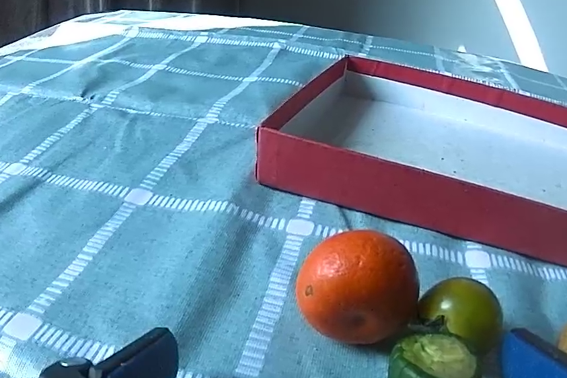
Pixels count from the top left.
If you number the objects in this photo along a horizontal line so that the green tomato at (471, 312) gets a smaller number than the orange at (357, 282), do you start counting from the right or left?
right
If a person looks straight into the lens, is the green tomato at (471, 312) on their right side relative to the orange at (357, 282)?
no
